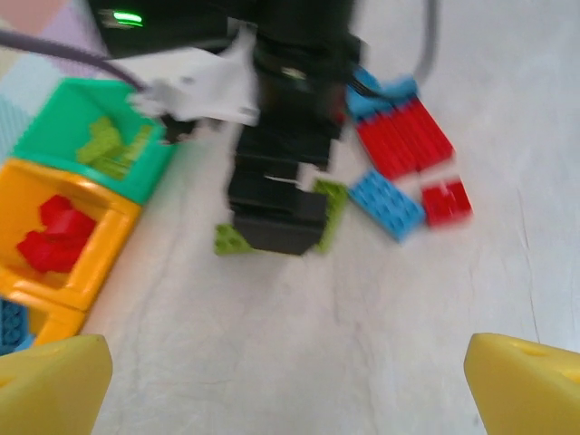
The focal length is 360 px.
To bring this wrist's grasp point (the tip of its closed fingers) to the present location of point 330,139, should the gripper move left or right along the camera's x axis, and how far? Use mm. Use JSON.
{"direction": "right", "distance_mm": 27}

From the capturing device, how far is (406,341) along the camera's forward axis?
27.2 centimetres

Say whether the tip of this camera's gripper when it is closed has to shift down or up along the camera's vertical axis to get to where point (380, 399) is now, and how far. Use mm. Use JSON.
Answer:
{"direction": "down", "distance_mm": 99}

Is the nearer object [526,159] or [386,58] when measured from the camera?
[526,159]

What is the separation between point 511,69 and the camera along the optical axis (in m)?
0.334

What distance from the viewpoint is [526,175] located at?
29.2 cm

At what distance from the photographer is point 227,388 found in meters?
0.303

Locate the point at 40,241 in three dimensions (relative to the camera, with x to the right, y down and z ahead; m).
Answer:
(-0.292, 0.027, 0.421)

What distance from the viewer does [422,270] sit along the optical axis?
0.289 metres

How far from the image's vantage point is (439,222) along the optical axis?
281 mm

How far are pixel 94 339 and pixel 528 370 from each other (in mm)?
97

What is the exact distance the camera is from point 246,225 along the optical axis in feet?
0.738

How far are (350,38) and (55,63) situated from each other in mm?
572

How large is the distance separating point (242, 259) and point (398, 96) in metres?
0.214

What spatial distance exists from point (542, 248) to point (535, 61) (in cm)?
18.6

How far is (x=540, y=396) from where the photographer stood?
6.7cm

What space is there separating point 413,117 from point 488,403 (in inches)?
11.33

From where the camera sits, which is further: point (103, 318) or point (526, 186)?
point (103, 318)

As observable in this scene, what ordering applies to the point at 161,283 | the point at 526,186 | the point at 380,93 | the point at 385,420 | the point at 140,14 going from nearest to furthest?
the point at 140,14
the point at 385,420
the point at 526,186
the point at 380,93
the point at 161,283

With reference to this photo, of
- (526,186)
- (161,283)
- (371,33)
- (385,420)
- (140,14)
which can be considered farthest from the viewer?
(371,33)

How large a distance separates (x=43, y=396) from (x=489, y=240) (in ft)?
0.982

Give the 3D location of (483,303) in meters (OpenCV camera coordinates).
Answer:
(0.149, 0.063, 0.265)

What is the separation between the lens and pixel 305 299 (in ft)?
1.022

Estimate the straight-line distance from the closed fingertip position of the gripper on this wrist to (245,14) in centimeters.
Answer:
14.6

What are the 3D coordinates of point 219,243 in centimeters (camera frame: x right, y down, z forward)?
(-6.4, 2.4, 35.3)

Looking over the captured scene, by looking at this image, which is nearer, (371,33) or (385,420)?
(385,420)

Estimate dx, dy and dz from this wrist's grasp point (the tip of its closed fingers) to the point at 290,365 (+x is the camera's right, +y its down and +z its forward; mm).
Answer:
(4, 86, 200)
